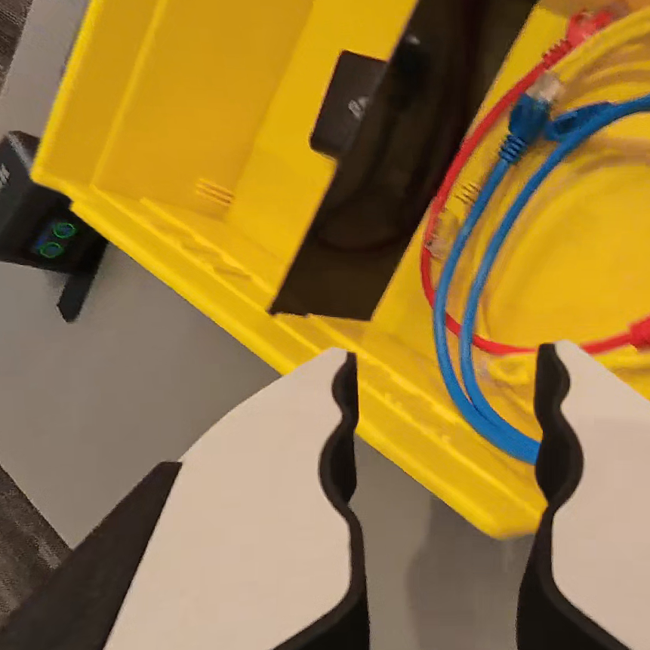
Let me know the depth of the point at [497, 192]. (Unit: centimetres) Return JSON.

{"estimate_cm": 29.1}

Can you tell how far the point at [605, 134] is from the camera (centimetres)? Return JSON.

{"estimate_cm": 26.3}

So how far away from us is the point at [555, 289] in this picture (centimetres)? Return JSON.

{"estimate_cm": 27.0}

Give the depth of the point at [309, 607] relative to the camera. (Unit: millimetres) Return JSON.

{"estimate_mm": 70}

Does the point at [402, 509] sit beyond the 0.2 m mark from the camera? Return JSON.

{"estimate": true}

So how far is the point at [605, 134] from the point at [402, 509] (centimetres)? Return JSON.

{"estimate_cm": 20.7}

